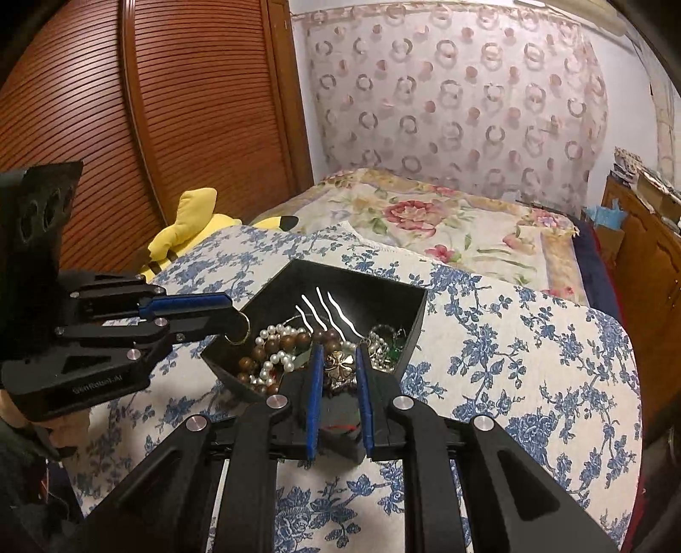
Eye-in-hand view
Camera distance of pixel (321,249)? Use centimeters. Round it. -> It's roughly 36 centimeters from the lens.
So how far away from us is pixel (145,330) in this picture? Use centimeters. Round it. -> Roughly 10 centimeters.
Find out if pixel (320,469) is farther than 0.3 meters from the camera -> Nope
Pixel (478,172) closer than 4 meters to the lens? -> Yep
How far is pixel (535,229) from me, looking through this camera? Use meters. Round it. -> About 0.86 meters.
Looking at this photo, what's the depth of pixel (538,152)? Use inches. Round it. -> Roughly 50 inches.
